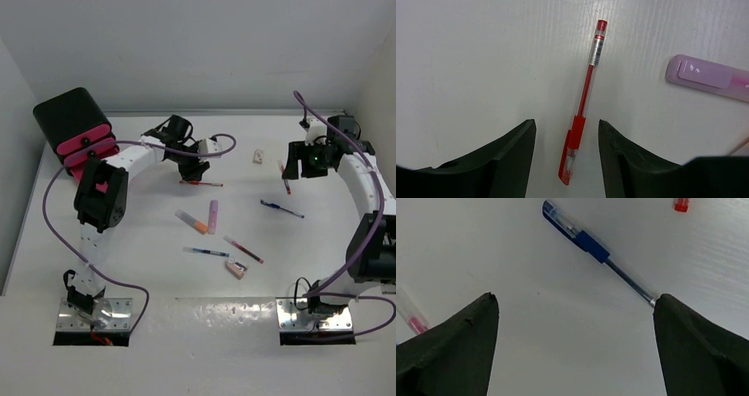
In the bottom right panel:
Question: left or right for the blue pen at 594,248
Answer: From what I can see, right.

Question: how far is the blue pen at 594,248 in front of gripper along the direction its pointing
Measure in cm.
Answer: 11.0 cm along the approach axis.

